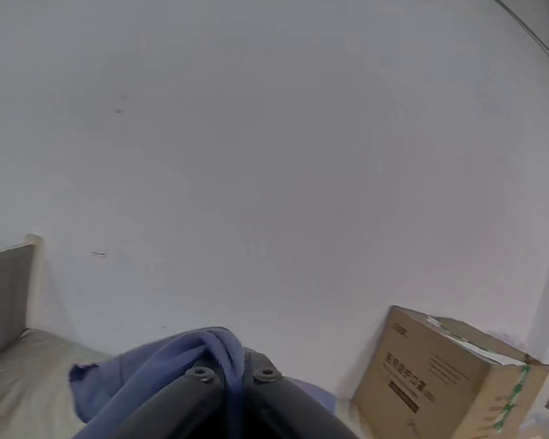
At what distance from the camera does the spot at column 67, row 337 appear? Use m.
Maybe 0.963 m.
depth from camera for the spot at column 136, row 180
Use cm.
100.8 cm or so.
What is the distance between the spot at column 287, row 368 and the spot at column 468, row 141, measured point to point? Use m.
About 1.390 m.
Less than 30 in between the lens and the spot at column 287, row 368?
no
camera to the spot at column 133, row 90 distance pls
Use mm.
982 mm.
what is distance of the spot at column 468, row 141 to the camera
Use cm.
Depth: 130.4 cm.
